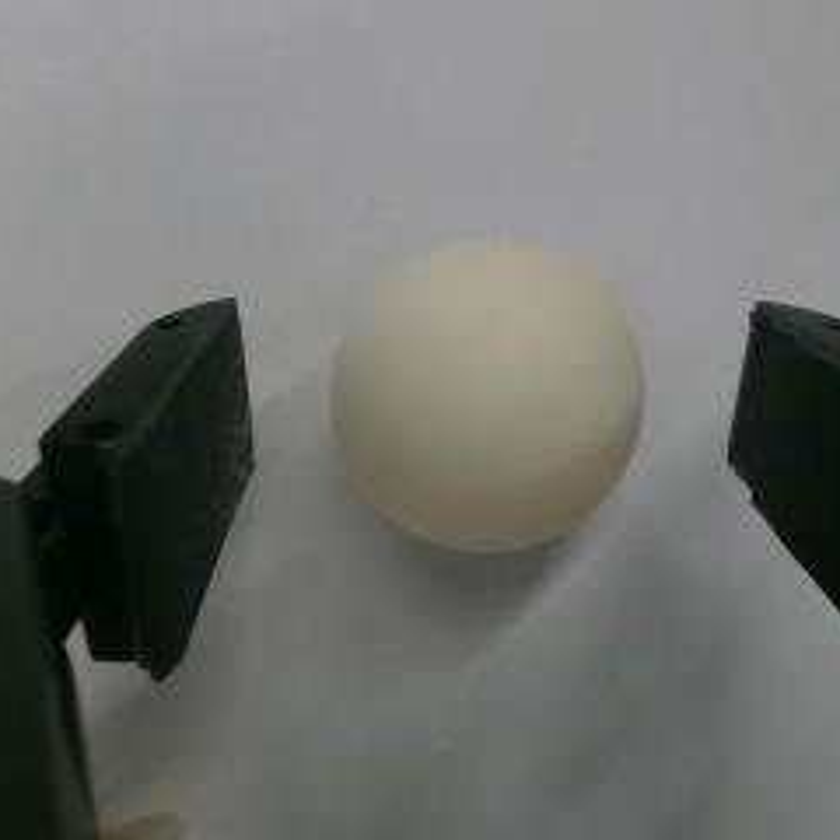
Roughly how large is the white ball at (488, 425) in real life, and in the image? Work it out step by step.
True span ≈ 3.7 cm
Endpoints: (488, 239), (488, 551)
Span in the image = 551 − 239 = 312 px
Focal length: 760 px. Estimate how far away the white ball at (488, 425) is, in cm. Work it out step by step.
Depth = focal length × true span / span in the image = 760 × 3.7 / 312 = 9.0 cm
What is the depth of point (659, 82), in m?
0.153
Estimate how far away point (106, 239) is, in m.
0.121
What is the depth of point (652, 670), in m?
0.109
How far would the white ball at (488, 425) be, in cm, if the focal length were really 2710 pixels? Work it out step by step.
Depth = focal length × true span / span in the image = 2710 × 3.7 / 312 = 32.1 cm
